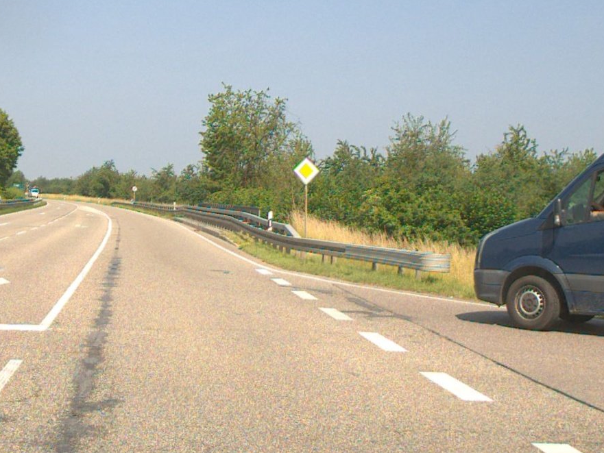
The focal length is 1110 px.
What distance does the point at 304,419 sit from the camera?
7470 millimetres

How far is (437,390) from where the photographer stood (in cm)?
887

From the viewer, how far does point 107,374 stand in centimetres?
893

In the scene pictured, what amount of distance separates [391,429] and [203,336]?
4.33 m

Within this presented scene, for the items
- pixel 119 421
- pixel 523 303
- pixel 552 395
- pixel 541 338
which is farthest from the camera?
pixel 523 303

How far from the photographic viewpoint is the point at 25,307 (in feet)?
43.8

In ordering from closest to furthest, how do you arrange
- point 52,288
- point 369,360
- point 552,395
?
1. point 552,395
2. point 369,360
3. point 52,288

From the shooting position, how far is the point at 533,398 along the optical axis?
28.6 feet

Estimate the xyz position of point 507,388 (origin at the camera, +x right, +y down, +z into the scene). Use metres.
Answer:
(1.64, 1.24, 9.16)

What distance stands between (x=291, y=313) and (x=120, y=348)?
12.8 ft

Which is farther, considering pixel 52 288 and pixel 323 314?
pixel 52 288

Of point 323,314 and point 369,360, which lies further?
point 323,314

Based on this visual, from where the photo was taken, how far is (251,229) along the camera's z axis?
3823 centimetres

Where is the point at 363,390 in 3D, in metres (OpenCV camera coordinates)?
(0.46, 1.22, 8.71)

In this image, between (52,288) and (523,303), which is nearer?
(523,303)

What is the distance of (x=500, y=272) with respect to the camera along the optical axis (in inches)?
592

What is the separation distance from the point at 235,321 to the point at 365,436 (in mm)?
5913

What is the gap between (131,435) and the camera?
6785 millimetres

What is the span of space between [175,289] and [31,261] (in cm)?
580

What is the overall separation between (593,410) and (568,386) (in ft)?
3.35

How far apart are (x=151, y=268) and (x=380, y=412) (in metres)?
13.3

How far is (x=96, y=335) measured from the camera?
441 inches

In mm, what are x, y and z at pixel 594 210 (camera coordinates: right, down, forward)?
(3660, -194, 14431)
